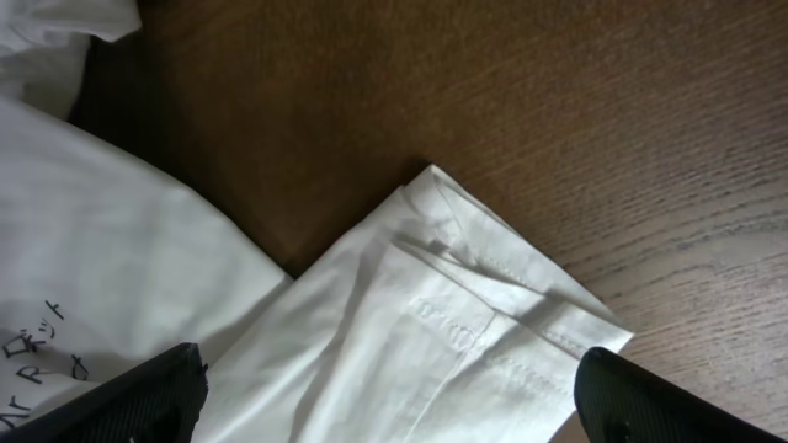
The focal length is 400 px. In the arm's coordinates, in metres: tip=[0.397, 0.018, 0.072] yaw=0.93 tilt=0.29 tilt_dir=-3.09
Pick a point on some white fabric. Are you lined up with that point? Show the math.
White fabric: pixel (121, 251)
Going straight down, the gripper lands at: (426, 264)
Error right in the image ≈ -0.151 m
Error up in the image ≈ -0.002 m
Image right, in the arm's axes = (cos(yaw), sin(yaw)) = (cos(0.93), sin(0.93)) = (0.598, 0.802)
Image up, in the arm's axes = (-sin(yaw), cos(yaw)) = (-0.802, 0.598)
Move = error right × image right + error up × image up = -0.151 × (0.598, 0.802) + (-0.002) × (-0.802, 0.598) = (-0.089, -0.122) m
Goal = tip + move = (0.397, 0.018) + (-0.089, -0.122) = (0.308, -0.104) m
Distance to move = √((-0.089)² + (-0.122)²) = 0.151 m
Lined up (within 0.02 m)? 0.151 ≥ 0.02, so no
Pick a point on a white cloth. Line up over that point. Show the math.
White cloth: pixel (420, 343)
Going straight down, the gripper lands at: (426, 264)
Error right in the image ≈ -0.001 m
Error up in the image ≈ -0.037 m
Image right, in the arm's axes = (cos(yaw), sin(yaw)) = (cos(0.93), sin(0.93)) = (0.598, 0.802)
Image up, in the arm's axes = (-sin(yaw), cos(yaw)) = (-0.802, 0.598)
Move = error right × image right + error up × image up = -0.001 × (0.598, 0.802) + (-0.037) × (-0.802, 0.598) = (0.029, -0.023) m
Goal = tip + move = (0.397, 0.018) + (0.029, -0.023) = (0.426, -0.005) m
Distance to move = √(0.029² + (-0.023)²) = 0.037 m
Lined up already (within 0.02 m)? 0.037 ≥ 0.02, so no
